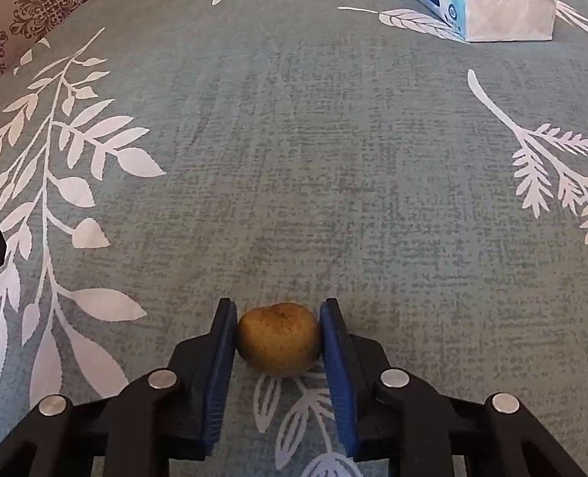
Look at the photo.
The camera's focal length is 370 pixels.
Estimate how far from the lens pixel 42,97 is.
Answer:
Estimated at 25.1 cm.
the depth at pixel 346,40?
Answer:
I'd estimate 22.6 cm.
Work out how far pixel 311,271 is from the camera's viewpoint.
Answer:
Pixel 311,271 sits about 14.4 cm away.
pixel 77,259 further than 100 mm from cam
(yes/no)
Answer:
yes
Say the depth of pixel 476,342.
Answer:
I'd say 11.9 cm.
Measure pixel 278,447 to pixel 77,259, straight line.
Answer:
roughly 12.9 cm
